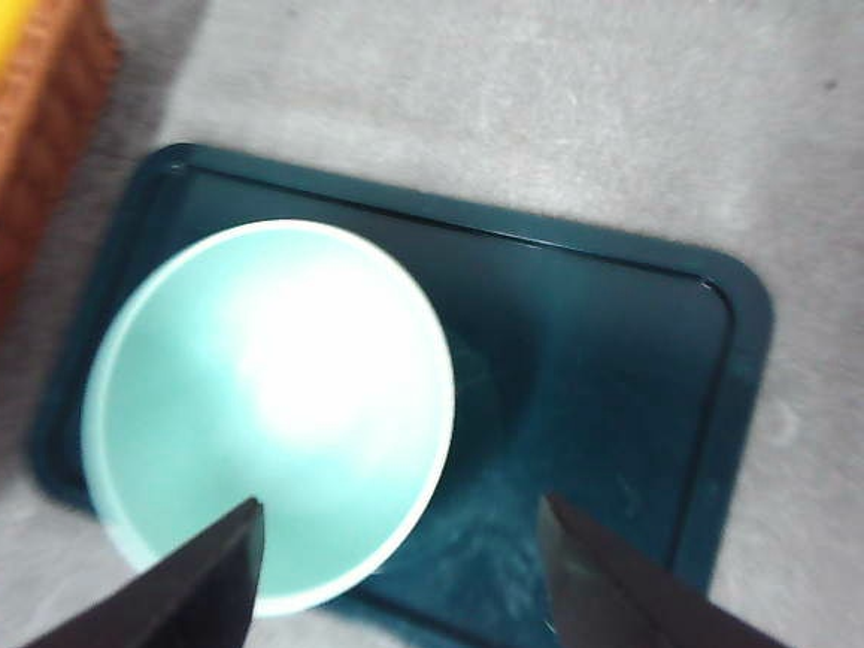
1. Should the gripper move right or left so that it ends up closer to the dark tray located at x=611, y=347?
right
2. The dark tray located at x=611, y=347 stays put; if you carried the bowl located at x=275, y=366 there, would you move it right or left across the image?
right
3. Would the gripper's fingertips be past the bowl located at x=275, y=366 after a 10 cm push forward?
No
